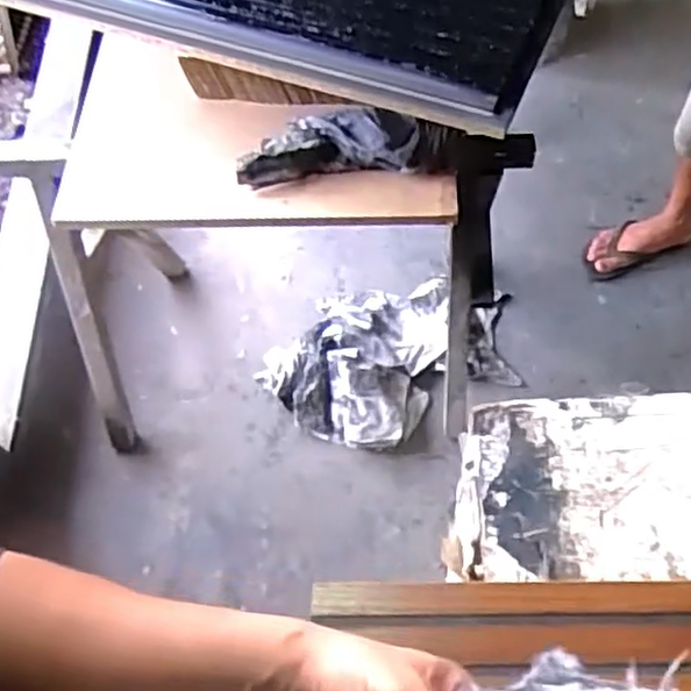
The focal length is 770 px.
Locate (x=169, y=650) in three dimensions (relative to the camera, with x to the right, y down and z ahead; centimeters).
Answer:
(-8.5, 14.9, 39.0)

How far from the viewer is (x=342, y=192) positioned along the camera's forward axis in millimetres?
1071

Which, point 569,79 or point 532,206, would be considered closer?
point 532,206

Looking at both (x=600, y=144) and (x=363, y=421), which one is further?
(x=600, y=144)

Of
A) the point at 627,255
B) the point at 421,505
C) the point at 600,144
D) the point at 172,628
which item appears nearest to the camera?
the point at 172,628

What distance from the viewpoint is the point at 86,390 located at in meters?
1.52

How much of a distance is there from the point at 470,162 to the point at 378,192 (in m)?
0.18

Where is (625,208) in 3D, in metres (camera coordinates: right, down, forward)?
(0.667, -0.326, 1.786)

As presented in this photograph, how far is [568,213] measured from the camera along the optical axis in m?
1.77

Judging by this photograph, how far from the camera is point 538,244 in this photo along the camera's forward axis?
1732 mm

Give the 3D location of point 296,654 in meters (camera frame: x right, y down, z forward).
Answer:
(-0.023, 0.150, 0.382)

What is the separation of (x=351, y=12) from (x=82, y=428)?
0.95m

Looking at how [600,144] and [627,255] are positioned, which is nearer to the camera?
[627,255]

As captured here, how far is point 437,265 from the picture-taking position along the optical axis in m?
1.70

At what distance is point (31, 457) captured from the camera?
5.091 ft

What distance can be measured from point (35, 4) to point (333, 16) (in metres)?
0.40

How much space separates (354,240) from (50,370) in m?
0.66

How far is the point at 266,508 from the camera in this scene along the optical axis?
1531mm

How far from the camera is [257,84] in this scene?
3.735ft

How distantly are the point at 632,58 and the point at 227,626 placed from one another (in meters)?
2.13

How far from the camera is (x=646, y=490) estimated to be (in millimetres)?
574

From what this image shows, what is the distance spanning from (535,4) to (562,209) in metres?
0.85

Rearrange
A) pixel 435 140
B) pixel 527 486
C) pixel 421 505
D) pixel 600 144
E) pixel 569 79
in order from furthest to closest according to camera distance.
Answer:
pixel 569 79, pixel 600 144, pixel 421 505, pixel 435 140, pixel 527 486
